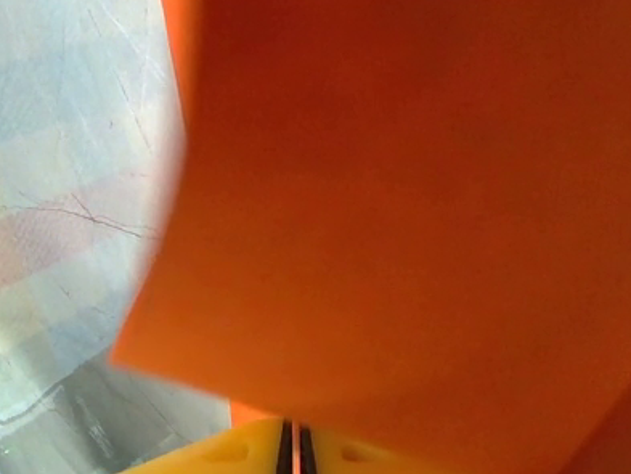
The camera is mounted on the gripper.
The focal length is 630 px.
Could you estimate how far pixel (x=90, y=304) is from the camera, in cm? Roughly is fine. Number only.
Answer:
15
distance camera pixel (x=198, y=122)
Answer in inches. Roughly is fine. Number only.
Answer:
3
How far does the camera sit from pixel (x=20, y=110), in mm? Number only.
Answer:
128
